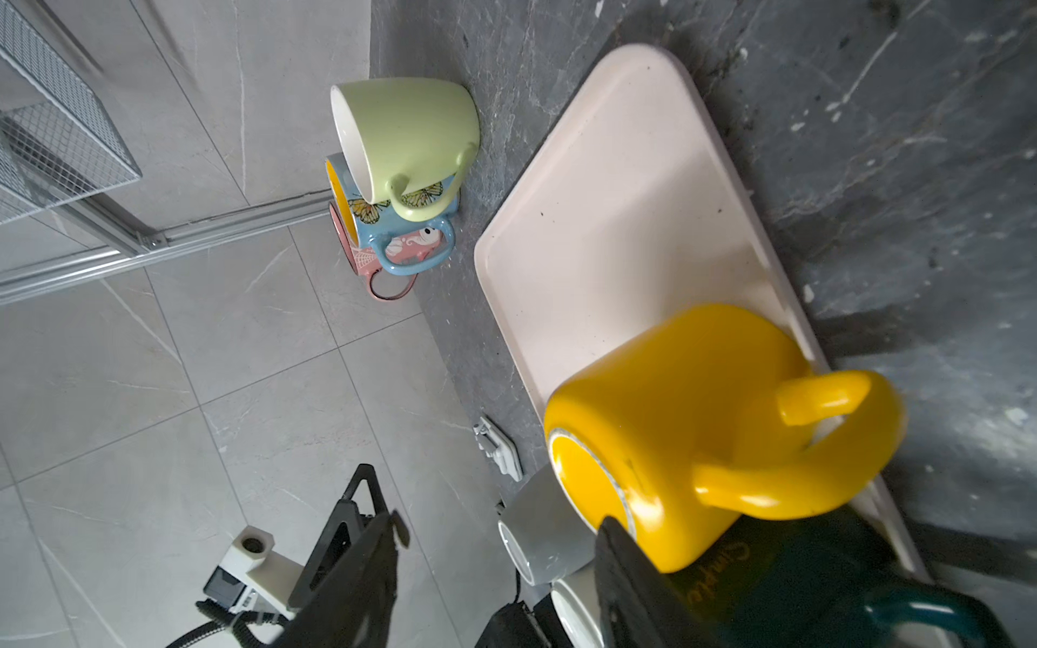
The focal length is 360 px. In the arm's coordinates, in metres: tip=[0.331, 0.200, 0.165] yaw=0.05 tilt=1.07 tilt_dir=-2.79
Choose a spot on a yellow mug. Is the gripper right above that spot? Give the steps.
Yellow mug: at (678, 428)
Going straight down, the gripper lands at: (805, 325)
Error right in the picture ≈ 0.003 m
Error up in the picture ≈ -0.009 m
Picture right, in the arm's axes = (cos(yaw), sin(yaw)) = (cos(0.05), sin(0.05)) = (0.999, 0.050)
Picture up, in the arm's axes = (-sin(yaw), cos(yaw)) = (-0.050, 0.999)
Move = error right × picture right + error up × picture up = 0.003 × (0.999, 0.050) + (-0.009) × (-0.050, 0.999) = (0.003, -0.009) m
Goal = tip + move = (0.331, 0.200) + (0.003, -0.009) = (0.334, 0.191) m
Length of the move = √(0.003² + (-0.009)²) = 0.009 m
Lined up (within 0.02 m)? 0.009 < 0.02, so yes
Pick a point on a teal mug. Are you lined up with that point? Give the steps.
Teal mug: at (376, 221)
Going straight down, the gripper lands at: (805, 325)
Error right in the picture ≈ -0.303 m
Error up in the picture ≈ -0.065 m (as if seen from straight overhead; perspective puts the point's pixel above the landing spot)
Picture right, in the arm's axes = (cos(yaw), sin(yaw)) = (cos(0.05), sin(0.05)) = (0.999, 0.050)
Picture up, in the arm's axes = (-sin(yaw), cos(yaw)) = (-0.050, 0.999)
Move = error right × picture right + error up × picture up = -0.303 × (0.999, 0.050) + (-0.065) × (-0.050, 0.999) = (-0.299, -0.080) m
Goal = tip + move = (0.331, 0.200) + (-0.299, -0.080) = (0.032, 0.120) m
Length of the move = √((-0.299)² + (-0.080)²) = 0.310 m
Lined up (within 0.02 m)? 0.310 ≥ 0.02, so no
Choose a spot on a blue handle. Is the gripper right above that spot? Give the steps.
Blue handle: at (448, 235)
Going straight down, the gripper lands at: (805, 325)
Error right in the picture ≈ -0.297 m
Error up in the picture ≈ -0.094 m (as if seen from straight overhead; perspective puts the point's pixel above the landing spot)
Picture right, in the arm's axes = (cos(yaw), sin(yaw)) = (cos(0.05), sin(0.05)) = (0.999, 0.050)
Picture up, in the arm's axes = (-sin(yaw), cos(yaw)) = (-0.050, 0.999)
Move = error right × picture right + error up × picture up = -0.297 × (0.999, 0.050) + (-0.094) × (-0.050, 0.999) = (-0.292, -0.109) m
Goal = tip + move = (0.331, 0.200) + (-0.292, -0.109) = (0.039, 0.091) m
Length of the move = √((-0.292)² + (-0.109)²) = 0.312 m
Lined up (within 0.02 m)? 0.312 ≥ 0.02, so no
